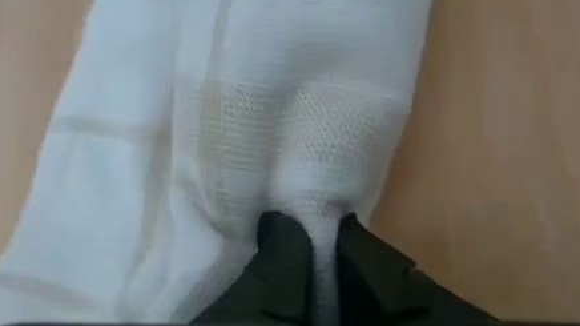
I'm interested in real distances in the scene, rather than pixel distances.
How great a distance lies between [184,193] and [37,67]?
102mm

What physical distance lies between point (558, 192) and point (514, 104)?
0.082 feet

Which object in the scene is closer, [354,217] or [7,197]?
[354,217]

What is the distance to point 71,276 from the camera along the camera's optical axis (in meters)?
0.142

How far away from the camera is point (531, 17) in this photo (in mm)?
119

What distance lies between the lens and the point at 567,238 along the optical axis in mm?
107

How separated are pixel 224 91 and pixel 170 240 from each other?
0.158 feet

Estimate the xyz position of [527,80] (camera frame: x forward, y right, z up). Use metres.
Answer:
(0.116, 0.063, 0.022)

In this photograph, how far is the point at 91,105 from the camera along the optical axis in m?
0.156

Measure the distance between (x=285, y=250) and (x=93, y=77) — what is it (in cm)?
11.5

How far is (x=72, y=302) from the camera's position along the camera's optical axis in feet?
0.458

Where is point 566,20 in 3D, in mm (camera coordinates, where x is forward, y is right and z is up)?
(116, 73, 38)

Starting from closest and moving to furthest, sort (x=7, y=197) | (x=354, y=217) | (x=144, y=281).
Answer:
(x=354, y=217), (x=144, y=281), (x=7, y=197)

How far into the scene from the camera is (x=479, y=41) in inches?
4.81

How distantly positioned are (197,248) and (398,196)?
58mm

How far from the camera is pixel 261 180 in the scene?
11.5 cm

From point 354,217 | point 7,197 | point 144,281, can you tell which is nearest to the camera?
point 354,217

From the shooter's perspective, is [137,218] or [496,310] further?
[137,218]

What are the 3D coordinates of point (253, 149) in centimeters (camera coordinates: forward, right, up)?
(11.5, -1.0, 0.3)

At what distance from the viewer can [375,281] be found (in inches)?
2.77

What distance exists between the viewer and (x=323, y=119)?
11.2cm

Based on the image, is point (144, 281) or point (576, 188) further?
point (144, 281)

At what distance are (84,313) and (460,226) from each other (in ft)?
0.391
